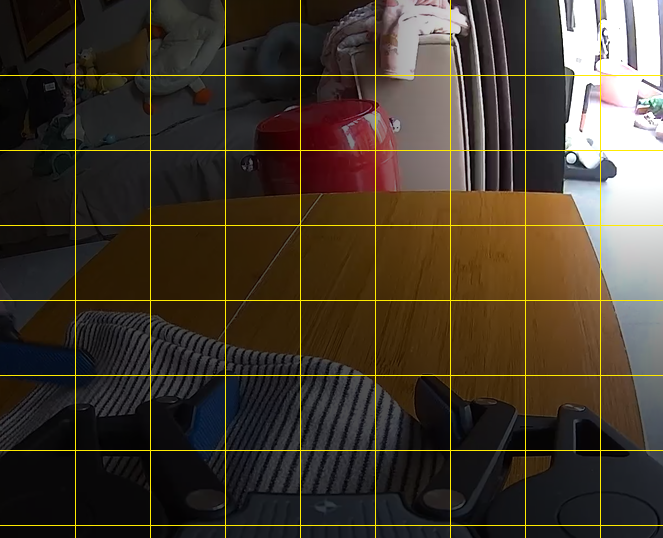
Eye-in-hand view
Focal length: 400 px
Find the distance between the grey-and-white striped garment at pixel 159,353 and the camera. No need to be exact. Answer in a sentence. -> The distance from the camera to the grey-and-white striped garment at pixel 159,353 comes out to 15 centimeters.
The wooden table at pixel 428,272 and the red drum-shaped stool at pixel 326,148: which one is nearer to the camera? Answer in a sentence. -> In the depth comparison of the wooden table at pixel 428,272 and the red drum-shaped stool at pixel 326,148, the closer one is the wooden table.
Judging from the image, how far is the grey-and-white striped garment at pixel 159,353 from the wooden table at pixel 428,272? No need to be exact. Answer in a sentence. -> Measured point to point, the grey-and-white striped garment at pixel 159,353 and the wooden table at pixel 428,272 are 21 centimeters apart.
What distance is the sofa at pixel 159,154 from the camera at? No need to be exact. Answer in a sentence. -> The sofa at pixel 159,154 lies at roughly 121 centimeters from the camera.
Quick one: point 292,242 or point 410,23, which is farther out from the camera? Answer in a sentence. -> Ranking point 410,23 and point 292,242 by depth, the farther comes out as point 410,23.
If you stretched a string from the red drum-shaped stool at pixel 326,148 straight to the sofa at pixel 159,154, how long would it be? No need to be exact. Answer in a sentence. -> The 3D distance between the red drum-shaped stool at pixel 326,148 and the sofa at pixel 159,154 comes to 83 centimeters.
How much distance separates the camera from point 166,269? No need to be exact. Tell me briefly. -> The range from the camera to point 166,269 is 38 centimeters.
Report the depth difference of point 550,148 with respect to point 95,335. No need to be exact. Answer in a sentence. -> With point 95,335 set to zero depth, point 550,148 sits at 108 centimeters.
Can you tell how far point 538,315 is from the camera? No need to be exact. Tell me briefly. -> Point 538,315 lies at roughly 23 centimeters from the camera.
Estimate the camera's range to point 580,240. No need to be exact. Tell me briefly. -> Point 580,240 has a depth from the camera of 29 centimeters.
